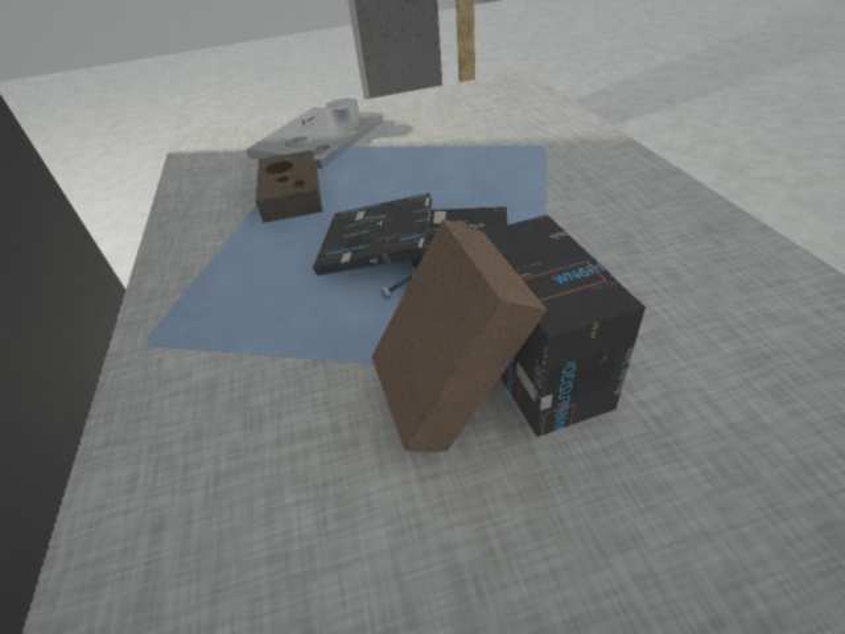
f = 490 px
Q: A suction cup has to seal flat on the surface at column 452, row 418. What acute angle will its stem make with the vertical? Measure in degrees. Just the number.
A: 90
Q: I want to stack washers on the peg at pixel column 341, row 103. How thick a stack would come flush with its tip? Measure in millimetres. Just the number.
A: 31
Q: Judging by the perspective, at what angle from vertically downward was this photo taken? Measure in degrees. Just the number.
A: 48
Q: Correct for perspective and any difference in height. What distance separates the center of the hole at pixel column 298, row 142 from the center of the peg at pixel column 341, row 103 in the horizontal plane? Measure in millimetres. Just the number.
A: 83
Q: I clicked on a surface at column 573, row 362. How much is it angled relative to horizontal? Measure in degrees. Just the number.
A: 90
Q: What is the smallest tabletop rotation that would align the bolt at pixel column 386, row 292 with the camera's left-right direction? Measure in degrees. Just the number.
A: 43
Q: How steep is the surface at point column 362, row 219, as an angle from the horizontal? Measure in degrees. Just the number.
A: 11
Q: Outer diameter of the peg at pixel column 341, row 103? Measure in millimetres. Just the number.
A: 48
